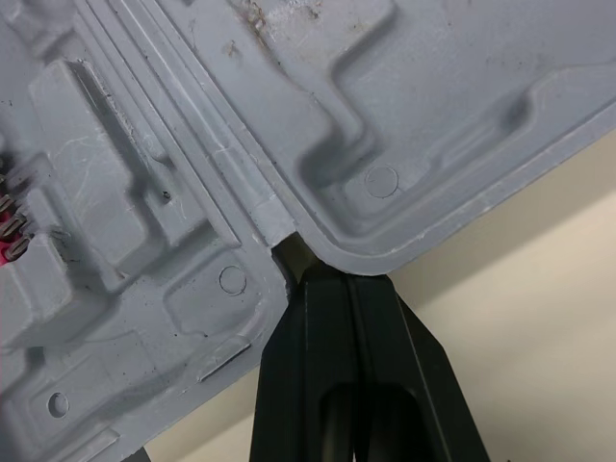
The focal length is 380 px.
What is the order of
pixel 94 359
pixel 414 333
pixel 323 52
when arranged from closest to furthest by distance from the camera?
pixel 414 333, pixel 323 52, pixel 94 359

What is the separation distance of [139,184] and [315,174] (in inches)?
1.86

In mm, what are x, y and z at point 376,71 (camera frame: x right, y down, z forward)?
(16, -38, 88)

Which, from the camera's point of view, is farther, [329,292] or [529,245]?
[529,245]

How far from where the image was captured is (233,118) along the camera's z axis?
8.8 centimetres

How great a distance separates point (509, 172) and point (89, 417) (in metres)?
0.122

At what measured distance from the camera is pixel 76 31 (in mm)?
105

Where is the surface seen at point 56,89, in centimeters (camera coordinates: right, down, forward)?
(-6.9, -4.0, 10.3)

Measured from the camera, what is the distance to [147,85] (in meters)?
0.096

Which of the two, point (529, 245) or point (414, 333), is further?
point (529, 245)

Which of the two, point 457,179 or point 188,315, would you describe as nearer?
point 457,179

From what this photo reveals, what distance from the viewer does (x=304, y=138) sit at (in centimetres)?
8.3

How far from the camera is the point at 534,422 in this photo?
0.302ft

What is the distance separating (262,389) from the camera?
6.0 cm

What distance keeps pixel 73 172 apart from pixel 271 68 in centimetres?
6.1

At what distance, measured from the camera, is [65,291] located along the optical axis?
0.328 ft

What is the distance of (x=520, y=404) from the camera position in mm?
93

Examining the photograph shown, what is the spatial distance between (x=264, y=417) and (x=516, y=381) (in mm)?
71

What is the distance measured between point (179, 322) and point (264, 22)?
8.3 centimetres

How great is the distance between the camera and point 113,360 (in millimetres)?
108

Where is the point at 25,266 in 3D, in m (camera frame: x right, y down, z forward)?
(-0.078, 0.009, 0.104)

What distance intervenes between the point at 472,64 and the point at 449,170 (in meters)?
0.025

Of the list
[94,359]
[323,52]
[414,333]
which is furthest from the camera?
[94,359]
